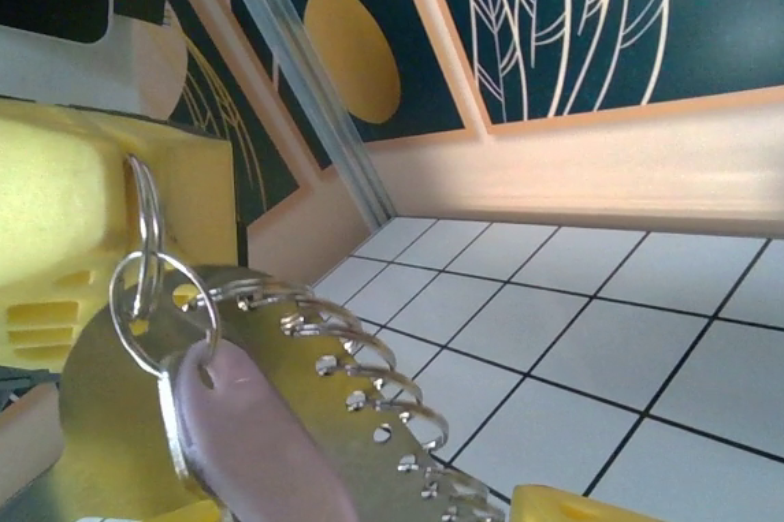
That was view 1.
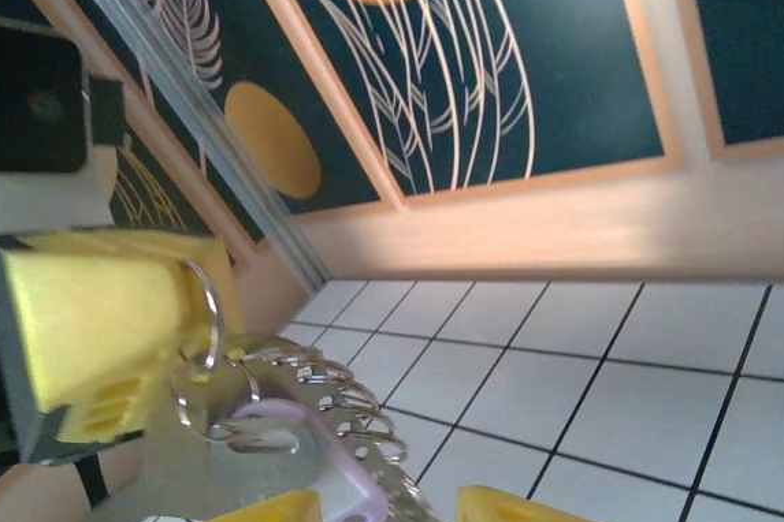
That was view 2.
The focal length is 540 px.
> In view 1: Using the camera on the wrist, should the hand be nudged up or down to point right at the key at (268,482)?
up
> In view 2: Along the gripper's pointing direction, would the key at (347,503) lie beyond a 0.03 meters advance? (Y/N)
N
